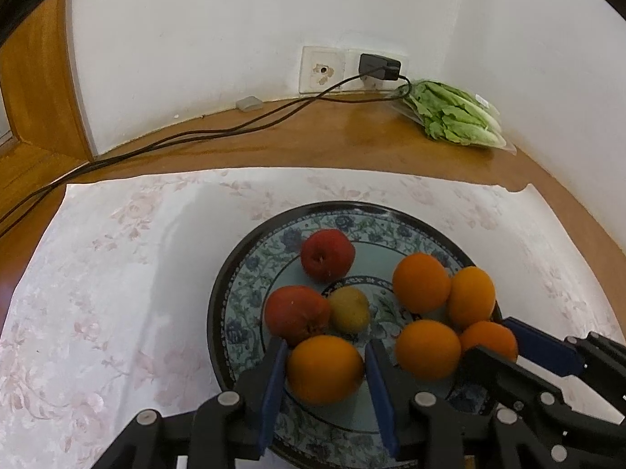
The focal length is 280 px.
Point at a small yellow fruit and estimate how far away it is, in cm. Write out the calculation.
Pixel: (348, 304)
Opposite edges: (346, 286), (352, 334)
Apparent size = √((352 - 346)² + (334 - 286)²) = 48 px
Real size ≈ 2.4 cm
Distance = focal length · real size / apparent size = 280 · 2.4 / 48 = 14.0 cm
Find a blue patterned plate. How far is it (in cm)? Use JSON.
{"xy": [333, 442], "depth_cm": 11.1}
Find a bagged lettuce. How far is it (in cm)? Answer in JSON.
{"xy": [451, 114], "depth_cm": 35.0}
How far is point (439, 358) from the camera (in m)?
0.123
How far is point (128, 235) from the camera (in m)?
0.176
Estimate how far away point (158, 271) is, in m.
0.162
